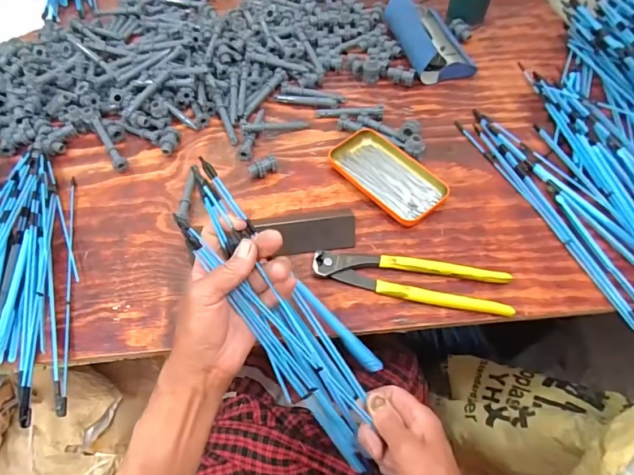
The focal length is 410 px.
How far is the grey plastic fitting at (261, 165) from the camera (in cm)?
53.5
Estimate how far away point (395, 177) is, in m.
0.501
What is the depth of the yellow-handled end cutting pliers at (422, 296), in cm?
43.7
